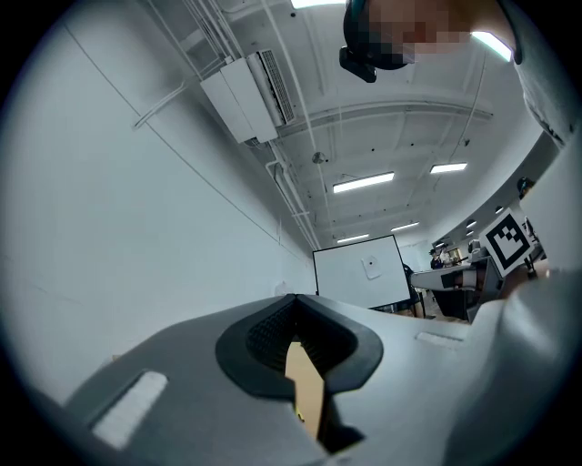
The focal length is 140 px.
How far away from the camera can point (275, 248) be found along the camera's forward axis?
2.365 m

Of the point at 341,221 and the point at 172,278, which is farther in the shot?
the point at 341,221

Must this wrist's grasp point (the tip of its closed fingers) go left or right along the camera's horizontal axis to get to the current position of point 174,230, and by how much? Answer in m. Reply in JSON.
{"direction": "left", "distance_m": 0.791}

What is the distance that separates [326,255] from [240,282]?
1119 mm

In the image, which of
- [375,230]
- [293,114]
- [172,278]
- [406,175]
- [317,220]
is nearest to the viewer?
[172,278]

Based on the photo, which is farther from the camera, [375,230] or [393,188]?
[375,230]

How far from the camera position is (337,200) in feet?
12.123

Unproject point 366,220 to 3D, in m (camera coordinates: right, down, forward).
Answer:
(2.633, -0.381, 4.500)

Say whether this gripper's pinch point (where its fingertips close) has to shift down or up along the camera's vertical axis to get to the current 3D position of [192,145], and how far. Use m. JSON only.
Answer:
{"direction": "up", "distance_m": 0.833}

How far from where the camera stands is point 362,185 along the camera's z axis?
214.2cm

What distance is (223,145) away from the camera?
1417 millimetres

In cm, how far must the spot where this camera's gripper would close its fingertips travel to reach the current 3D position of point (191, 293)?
103.0

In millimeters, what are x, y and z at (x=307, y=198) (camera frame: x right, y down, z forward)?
(431, -866, 3563)

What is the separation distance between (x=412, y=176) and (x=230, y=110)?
434.9cm

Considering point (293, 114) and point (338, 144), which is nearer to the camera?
point (293, 114)

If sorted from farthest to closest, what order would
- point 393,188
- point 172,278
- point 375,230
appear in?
1. point 375,230
2. point 393,188
3. point 172,278

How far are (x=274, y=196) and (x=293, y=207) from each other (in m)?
0.584

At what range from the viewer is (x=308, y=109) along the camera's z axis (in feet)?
4.861

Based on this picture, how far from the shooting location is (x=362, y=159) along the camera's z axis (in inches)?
99.44

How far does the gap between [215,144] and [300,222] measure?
7.073 ft

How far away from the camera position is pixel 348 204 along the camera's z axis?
12.735 ft

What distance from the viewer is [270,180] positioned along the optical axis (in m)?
2.478

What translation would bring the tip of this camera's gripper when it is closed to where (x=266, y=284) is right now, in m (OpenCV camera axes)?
(-0.344, 0.670, 1.676)

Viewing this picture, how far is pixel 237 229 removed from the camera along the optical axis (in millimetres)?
1462

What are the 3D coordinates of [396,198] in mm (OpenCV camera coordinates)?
(3379, -1056, 3756)

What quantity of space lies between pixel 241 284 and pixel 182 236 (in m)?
0.754

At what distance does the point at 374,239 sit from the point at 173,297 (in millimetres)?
2081
